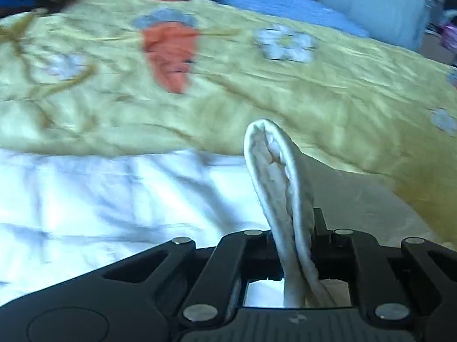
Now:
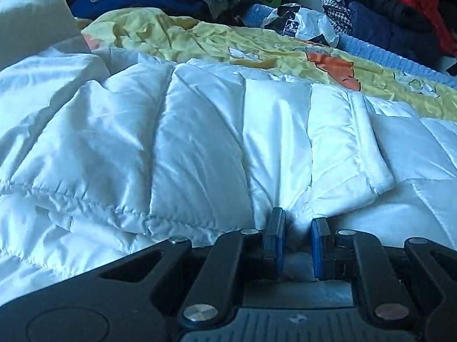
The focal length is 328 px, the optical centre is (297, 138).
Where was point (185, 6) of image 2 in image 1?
[19, 2]
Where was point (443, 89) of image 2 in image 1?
[328, 38]
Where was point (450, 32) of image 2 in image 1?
out of view
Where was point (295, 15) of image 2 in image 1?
out of view
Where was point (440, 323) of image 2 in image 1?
on the gripper
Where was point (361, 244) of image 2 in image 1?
on the gripper
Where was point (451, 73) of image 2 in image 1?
out of view
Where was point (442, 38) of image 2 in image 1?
out of view
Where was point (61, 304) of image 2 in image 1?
on the gripper
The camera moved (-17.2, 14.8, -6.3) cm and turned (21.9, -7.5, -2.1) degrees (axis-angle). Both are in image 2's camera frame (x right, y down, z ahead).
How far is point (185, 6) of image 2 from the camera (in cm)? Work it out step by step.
In image 1: (19, 2)
Lens distortion: too large to triangulate
Estimated depth ≈ 49.0 cm
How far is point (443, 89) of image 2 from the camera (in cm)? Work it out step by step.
In image 1: (328, 38)
Lens distortion: too large to triangulate
Estimated depth ≈ 62.4 cm
